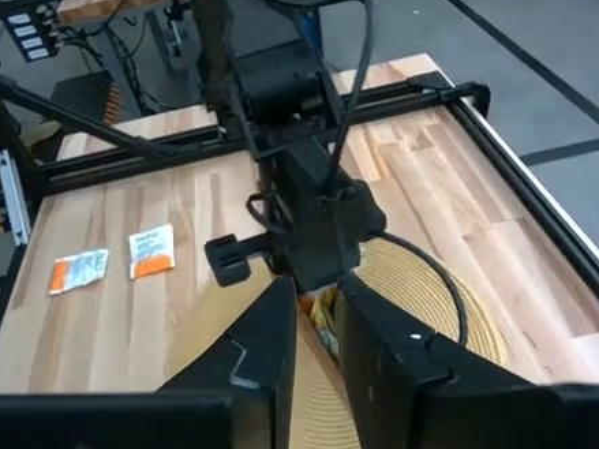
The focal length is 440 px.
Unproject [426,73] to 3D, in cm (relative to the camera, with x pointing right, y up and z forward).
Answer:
(23.3, 27.9, 82.6)

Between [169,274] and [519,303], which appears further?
[169,274]

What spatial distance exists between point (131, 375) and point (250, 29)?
39.9 centimetres

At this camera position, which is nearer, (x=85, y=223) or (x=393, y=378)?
(x=393, y=378)

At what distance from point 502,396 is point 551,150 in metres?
2.158

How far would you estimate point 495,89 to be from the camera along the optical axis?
2.268m

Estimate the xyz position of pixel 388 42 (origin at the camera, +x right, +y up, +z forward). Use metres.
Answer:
(0.548, 1.128, 2.772)

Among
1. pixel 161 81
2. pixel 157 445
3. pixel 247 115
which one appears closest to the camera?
pixel 157 445

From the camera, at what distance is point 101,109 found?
8.072 ft

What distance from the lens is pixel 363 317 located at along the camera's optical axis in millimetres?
81

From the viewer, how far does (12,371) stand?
53.0cm

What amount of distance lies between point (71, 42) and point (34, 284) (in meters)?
1.366

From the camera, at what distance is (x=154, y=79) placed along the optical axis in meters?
2.511

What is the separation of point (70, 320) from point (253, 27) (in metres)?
0.449

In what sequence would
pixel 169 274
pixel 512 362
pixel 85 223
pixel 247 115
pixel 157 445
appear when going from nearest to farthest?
pixel 157 445 < pixel 247 115 < pixel 512 362 < pixel 169 274 < pixel 85 223

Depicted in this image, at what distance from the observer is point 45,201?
75.5cm

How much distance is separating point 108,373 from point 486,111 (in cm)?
70.4

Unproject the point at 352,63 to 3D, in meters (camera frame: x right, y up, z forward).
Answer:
(0.311, 0.950, 2.629)

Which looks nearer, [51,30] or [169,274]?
[169,274]

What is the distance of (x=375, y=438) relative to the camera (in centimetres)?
7.8

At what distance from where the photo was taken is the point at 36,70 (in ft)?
9.511

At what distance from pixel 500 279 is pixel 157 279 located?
1.432 ft

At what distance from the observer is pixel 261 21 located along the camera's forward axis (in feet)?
1.139
